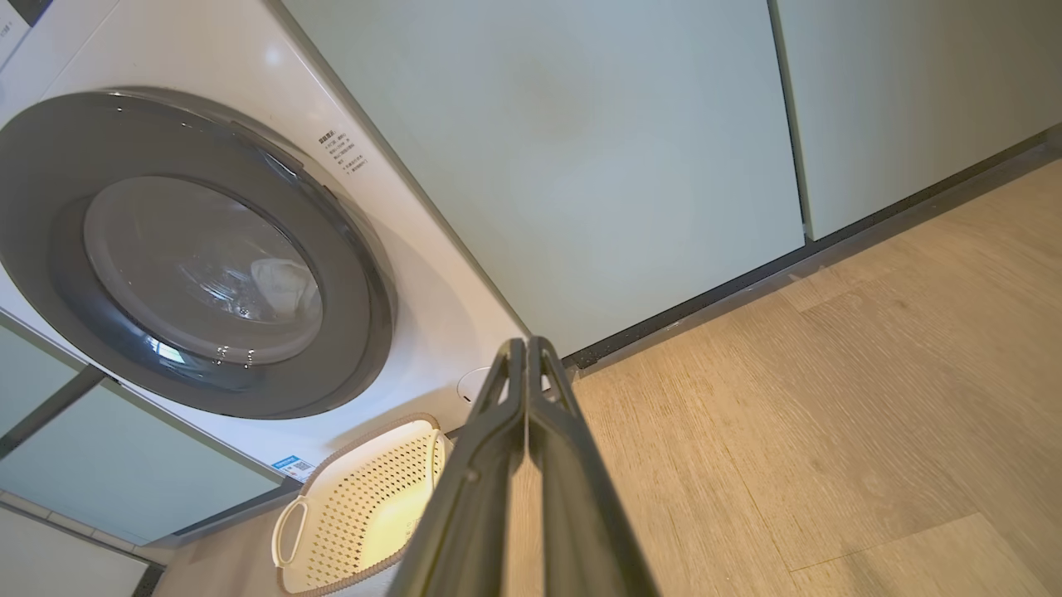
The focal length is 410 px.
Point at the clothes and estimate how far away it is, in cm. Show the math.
Position in the image: (283, 281)
Opposite edges: (268, 258), (303, 308)
Apparent size = sqrt((303 - 268)**2 + (308 - 258)**2) = 61 px
Actual size ~ 8.1 cm
Depth = focal length * actual size / apparent size = 410 * 8.1 / 61 = 54.4 cm
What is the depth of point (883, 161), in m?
0.517
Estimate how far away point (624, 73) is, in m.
0.428
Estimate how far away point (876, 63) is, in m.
0.442
